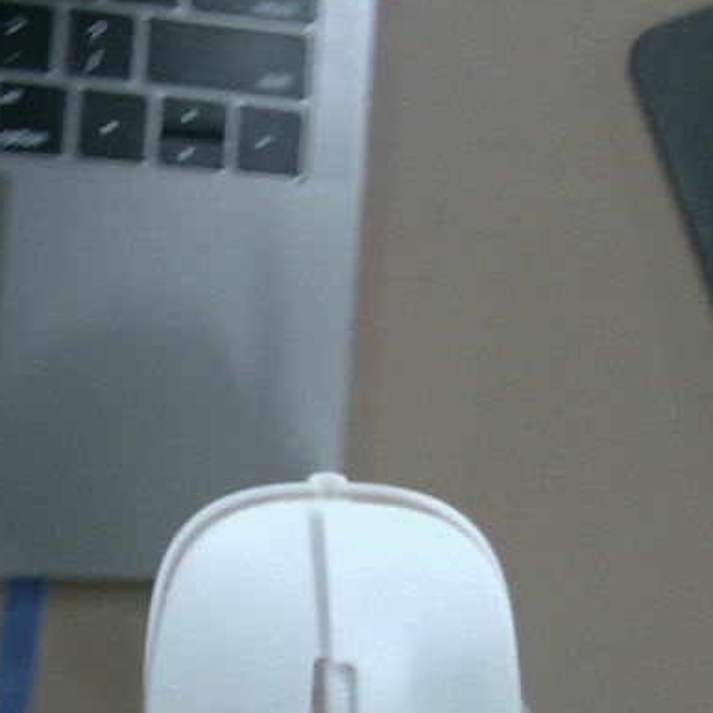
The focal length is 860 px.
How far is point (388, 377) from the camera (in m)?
0.224
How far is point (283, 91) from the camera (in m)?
0.215
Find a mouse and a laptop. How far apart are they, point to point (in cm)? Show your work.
Mouse: at (331, 645), depth ≈ 13.8 cm
Laptop: at (15, 180), depth ≈ 20.5 cm
Difference across the image ≈ 11.3 cm
Depth difference = 20.5 − 13.8 = 6.7 cm
Straight-line distance = √(difference across the image² + depth difference²) = √(11.3² + 6.7²) = 13.1 cm
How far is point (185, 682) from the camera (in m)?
0.138
